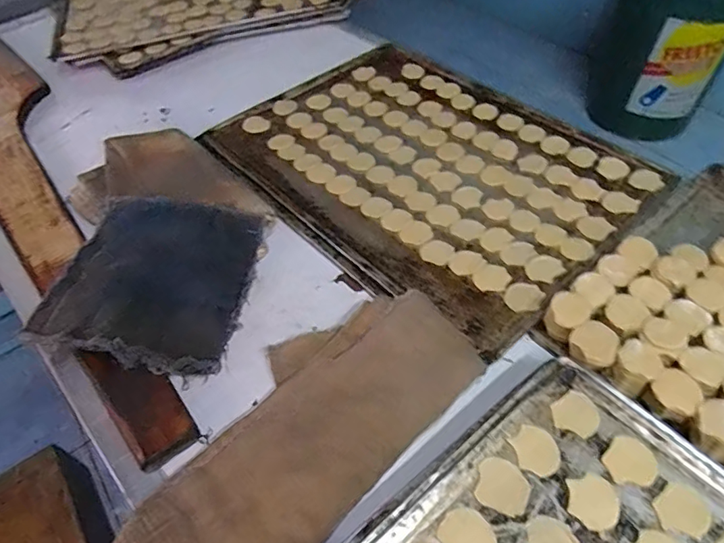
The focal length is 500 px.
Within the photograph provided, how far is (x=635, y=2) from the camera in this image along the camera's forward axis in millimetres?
1812

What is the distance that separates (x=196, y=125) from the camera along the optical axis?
27.76 inches

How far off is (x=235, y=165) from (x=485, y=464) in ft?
1.365

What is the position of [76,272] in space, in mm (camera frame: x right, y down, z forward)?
(-269, 1, 473)

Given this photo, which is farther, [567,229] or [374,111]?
[374,111]

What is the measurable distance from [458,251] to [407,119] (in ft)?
0.770

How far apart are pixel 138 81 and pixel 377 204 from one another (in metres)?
0.430

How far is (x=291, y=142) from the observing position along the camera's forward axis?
24.38 inches

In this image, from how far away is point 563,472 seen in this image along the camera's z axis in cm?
32.9

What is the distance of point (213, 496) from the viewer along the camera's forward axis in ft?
1.106

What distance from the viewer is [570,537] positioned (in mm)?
303

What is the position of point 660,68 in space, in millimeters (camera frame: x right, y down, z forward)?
(982, -667, 1648)

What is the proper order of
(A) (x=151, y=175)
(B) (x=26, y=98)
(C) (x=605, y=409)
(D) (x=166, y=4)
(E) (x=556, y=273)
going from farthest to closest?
(D) (x=166, y=4) > (B) (x=26, y=98) > (A) (x=151, y=175) > (E) (x=556, y=273) > (C) (x=605, y=409)

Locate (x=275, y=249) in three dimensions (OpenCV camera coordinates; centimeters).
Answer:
(-8.8, -2.2, 50.9)

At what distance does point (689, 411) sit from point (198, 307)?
15.72 inches

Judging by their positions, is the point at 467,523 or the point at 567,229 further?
the point at 567,229

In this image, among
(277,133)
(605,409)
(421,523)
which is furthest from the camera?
(277,133)

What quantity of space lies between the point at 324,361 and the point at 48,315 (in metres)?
0.242

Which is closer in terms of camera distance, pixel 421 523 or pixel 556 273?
pixel 421 523

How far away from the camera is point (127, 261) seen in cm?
48.1

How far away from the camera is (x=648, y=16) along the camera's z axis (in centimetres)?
182.1

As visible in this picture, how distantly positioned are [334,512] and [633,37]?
7.000 ft

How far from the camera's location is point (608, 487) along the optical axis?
0.322 m
